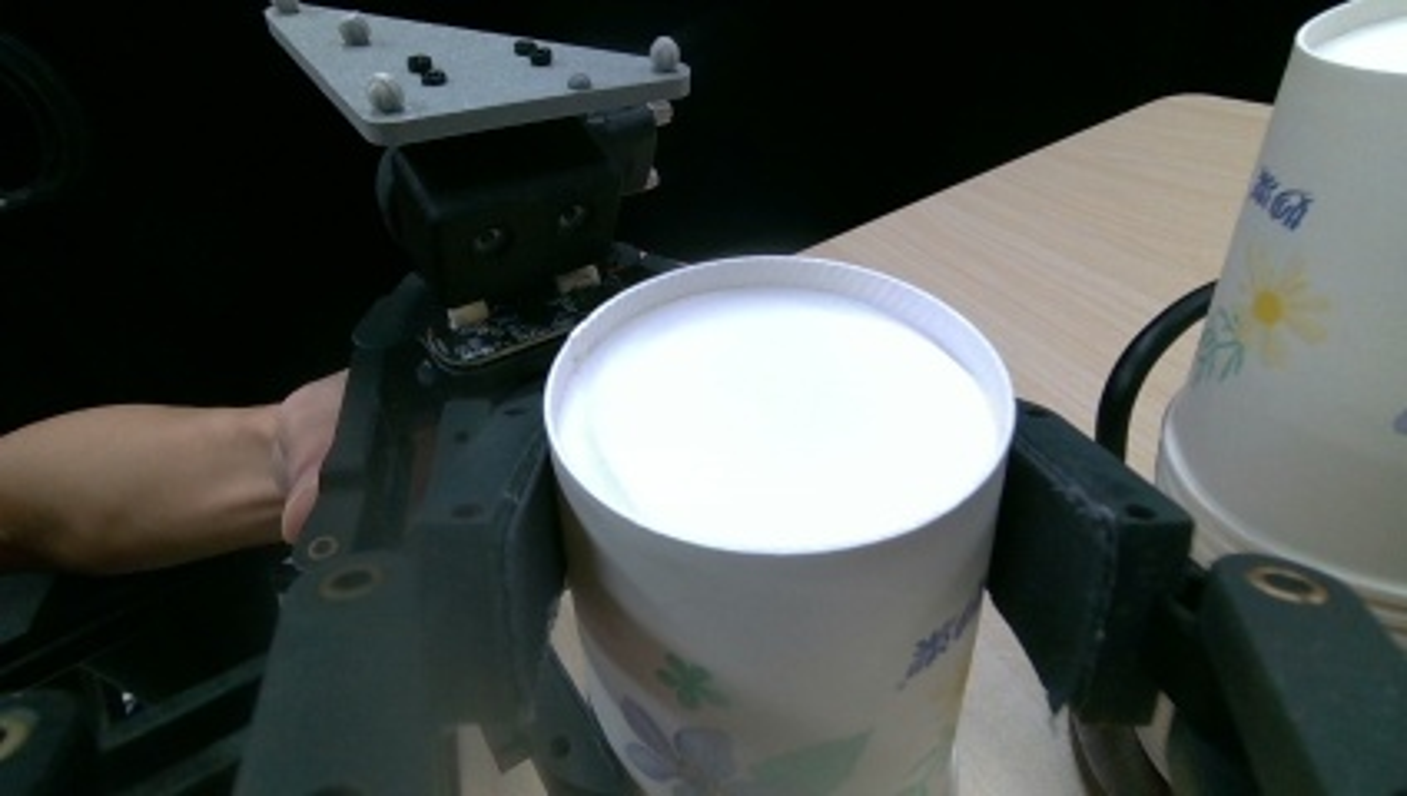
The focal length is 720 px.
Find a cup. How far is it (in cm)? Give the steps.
Position in the image: (778, 406)
Endpoints: (565, 525), (993, 525)
Size in pixels = 993 - 565 = 428 px
Physical size ≈ 4.7 cm
Distance = focal length · physical size / size in pixels = 720 · 4.7 / 428 = 7.9 cm
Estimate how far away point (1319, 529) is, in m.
0.121
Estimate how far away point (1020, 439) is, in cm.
8.8
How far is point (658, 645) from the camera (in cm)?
7.8
